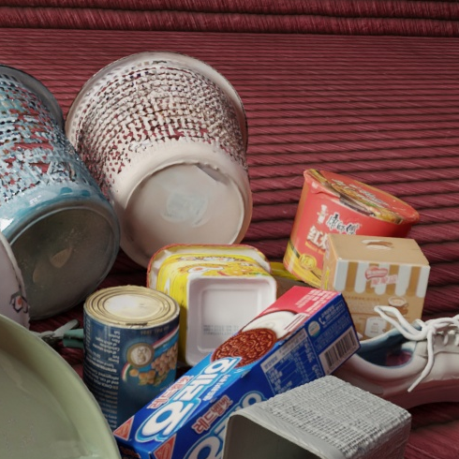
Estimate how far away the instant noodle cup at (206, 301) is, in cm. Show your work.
Endpoints: (157, 290), (254, 247)
Real span ≈ 9.3 cm
Apparent span = √((254 - 157)² + (290 - 247)²) = 106 px
Focal length ≈ 860 px
Depth = focal length × real span / apparent span = 860 × 9.3 / 106 = 75.5 cm
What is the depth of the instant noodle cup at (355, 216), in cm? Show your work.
Endpoints: (301, 193), (418, 220)
Real span ≈ 13.5 cm
Apparent span = √((418 - 301)² + (220 - 193)²) = 120 px
Depth = focal length × real span / apparent span = 860 × 13.5 / 120 = 96.8 cm
